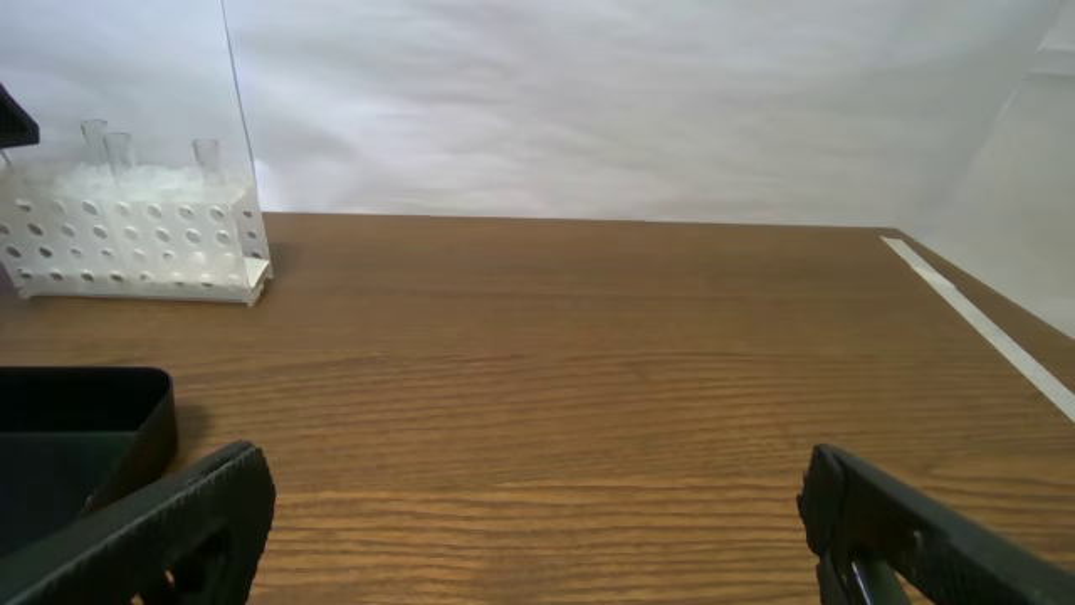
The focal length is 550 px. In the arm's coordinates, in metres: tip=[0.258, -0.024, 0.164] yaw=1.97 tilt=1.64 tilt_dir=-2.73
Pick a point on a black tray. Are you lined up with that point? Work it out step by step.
Black tray: pixel (88, 417)
Where the gripper would land if lowered vertically: below the picture
Offset right in the picture ≈ -0.256 m
Offset up in the picture ≈ 0.147 m
Picture right, in the arm's axes = (cos(yaw), sin(yaw)) = (cos(1.97), sin(1.97)) = (-0.389, 0.921)
Picture up, in the arm's axes = (-sin(yaw), cos(yaw)) = (-0.921, -0.389)
Move = offset right × picture right + offset up × picture up = -0.256 × (-0.389, 0.921) + 0.147 × (-0.921, -0.389) = (-0.036, -0.293) m
New position = tip + move = (0.258, -0.024) + (-0.036, -0.293) = (0.222, -0.317) m
Distance to move = √((-0.036)² + (-0.293)²) = 0.295 m
Lined up (within 0.02 m)? 0.295 ≥ 0.02, so no
